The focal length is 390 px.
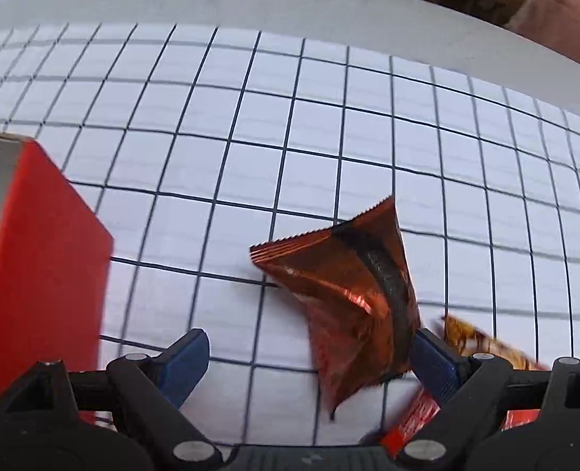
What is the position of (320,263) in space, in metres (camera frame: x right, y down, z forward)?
(0.014, 0.013, 0.179)

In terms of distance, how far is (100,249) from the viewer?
0.202 meters

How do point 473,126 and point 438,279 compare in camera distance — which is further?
point 473,126

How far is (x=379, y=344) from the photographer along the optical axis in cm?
17.0

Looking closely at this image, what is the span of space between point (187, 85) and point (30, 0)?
269 mm

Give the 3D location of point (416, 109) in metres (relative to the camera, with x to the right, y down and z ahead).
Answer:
(0.098, -0.100, 0.288)

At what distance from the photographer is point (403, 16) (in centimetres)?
33.9

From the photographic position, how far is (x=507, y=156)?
11.14 inches

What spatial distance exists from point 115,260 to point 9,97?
193mm

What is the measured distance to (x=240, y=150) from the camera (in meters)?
0.256

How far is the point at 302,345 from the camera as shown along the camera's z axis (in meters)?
0.213

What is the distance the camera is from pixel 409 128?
0.918 feet

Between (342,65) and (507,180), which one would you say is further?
(342,65)

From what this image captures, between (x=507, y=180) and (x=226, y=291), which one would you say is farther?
(x=507, y=180)

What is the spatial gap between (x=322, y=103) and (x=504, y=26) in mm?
463

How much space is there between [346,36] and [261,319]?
250 millimetres

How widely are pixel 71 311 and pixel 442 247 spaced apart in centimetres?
22.1

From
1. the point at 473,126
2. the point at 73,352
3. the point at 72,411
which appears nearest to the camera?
the point at 72,411

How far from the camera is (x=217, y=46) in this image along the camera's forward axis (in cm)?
29.3

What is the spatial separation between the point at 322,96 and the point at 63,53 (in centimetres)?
23.2

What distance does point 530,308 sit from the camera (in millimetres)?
235

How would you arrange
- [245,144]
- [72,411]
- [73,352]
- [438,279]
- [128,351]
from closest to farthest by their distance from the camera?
[72,411] → [73,352] → [128,351] → [438,279] → [245,144]

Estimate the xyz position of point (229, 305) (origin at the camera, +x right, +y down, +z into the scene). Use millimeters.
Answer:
(-34, 39, 217)
